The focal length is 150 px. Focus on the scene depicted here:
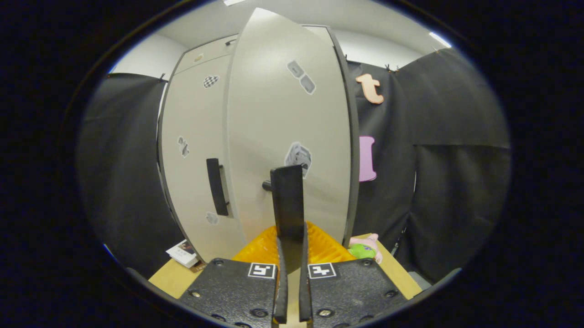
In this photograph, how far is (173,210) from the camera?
32.0 centimetres

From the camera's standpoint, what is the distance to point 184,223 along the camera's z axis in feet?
1.072

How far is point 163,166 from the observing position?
0.921 ft

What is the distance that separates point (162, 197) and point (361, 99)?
4.677 feet

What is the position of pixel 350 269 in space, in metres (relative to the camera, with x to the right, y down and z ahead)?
(0.033, 0.055, 0.061)

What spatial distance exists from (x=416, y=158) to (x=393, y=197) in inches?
12.96

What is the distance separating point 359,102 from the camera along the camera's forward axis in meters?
0.671

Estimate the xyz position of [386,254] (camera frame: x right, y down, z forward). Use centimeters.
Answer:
(45.9, 40.9, 50.5)

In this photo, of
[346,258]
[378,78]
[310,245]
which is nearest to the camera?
[346,258]

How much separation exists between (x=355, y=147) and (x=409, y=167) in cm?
79.3

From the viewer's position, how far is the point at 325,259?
0.261 ft

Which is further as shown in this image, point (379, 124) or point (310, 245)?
point (379, 124)

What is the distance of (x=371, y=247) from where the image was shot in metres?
0.494

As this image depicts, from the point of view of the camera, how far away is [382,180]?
74.8 centimetres

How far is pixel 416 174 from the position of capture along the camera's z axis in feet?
2.341

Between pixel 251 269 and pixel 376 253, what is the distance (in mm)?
649

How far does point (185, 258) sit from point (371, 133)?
1.116 metres

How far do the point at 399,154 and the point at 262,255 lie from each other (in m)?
0.944

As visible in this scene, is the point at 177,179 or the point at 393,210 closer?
the point at 177,179

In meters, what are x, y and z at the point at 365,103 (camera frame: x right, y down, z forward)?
(0.429, -0.474, 0.669)

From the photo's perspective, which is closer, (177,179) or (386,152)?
(177,179)

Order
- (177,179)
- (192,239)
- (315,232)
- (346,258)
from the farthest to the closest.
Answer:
(192,239) > (177,179) > (315,232) > (346,258)

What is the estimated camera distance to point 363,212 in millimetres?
795
